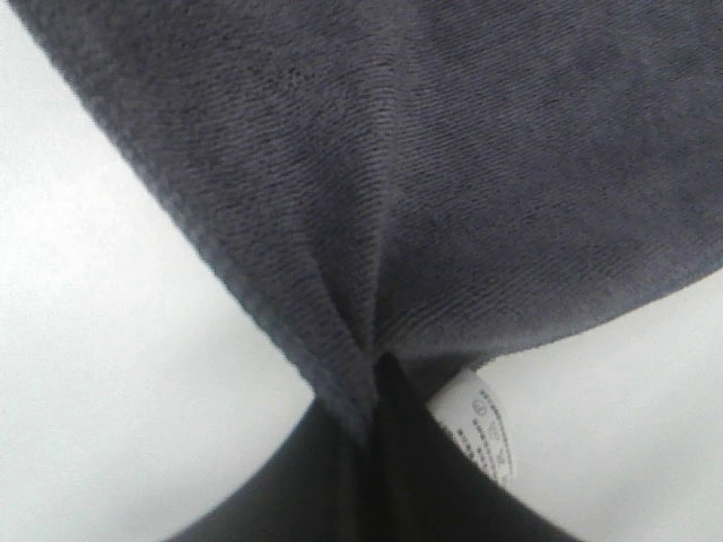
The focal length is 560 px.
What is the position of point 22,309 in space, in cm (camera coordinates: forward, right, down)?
(14.1, -8.4, 1.4)

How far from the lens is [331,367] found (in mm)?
100

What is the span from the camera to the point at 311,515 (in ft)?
0.212

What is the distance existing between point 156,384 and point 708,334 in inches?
6.71

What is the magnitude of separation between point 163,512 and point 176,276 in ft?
0.200

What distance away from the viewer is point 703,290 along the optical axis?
186 millimetres

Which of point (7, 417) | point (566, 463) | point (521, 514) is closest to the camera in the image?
point (521, 514)

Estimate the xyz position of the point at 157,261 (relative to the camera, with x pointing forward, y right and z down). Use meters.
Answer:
(0.149, -0.053, 0.003)

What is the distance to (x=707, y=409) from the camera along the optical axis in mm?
185

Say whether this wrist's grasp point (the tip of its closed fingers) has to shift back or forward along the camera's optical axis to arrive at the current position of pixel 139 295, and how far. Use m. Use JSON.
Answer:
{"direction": "forward", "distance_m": 0.027}

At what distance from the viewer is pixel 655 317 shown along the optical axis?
0.599ft

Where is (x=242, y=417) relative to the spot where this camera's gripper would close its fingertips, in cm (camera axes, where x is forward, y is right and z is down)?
(3.3, -3.2, 1.3)

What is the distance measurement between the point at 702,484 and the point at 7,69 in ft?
0.774

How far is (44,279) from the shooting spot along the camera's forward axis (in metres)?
0.142

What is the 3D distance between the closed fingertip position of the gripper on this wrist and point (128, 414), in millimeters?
66

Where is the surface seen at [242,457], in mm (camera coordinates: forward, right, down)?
(152, -32, 55)

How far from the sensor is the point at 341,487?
72mm

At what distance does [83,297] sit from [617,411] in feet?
0.520

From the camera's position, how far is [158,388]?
0.148 meters

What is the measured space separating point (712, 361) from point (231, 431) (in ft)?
0.502

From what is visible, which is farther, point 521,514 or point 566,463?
point 566,463

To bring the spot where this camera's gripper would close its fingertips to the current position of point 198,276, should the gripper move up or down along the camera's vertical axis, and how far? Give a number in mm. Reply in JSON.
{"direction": "up", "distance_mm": 25}

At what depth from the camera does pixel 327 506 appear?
2.63 inches

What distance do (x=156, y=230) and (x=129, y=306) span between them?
21 mm

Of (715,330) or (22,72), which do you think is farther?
(715,330)

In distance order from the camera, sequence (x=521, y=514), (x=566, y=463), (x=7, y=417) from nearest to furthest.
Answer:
(x=521, y=514) → (x=7, y=417) → (x=566, y=463)

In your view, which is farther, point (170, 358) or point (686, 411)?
point (686, 411)
